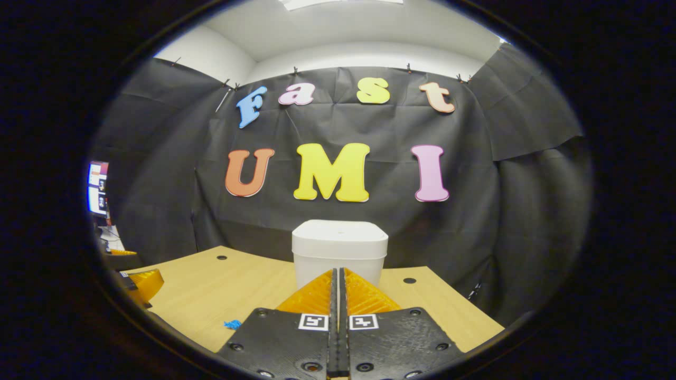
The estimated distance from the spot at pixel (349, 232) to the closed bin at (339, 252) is 2.5in.
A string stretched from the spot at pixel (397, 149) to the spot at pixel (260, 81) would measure 43.1in.
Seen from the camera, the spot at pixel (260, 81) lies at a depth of 32.8in.
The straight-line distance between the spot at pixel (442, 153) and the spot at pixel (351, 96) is 23.0in.
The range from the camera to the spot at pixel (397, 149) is 28.4in.
